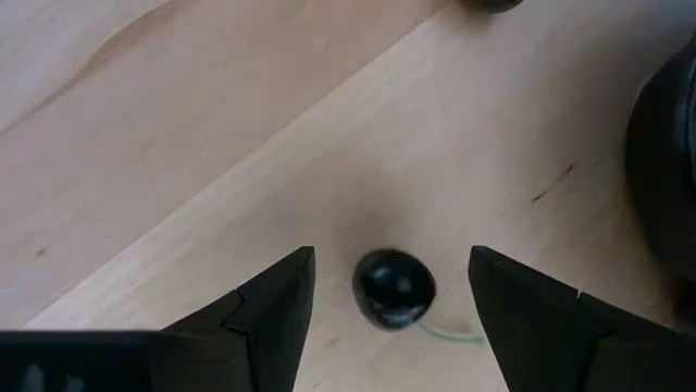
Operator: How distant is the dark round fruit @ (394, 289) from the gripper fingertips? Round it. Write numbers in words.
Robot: one centimetre
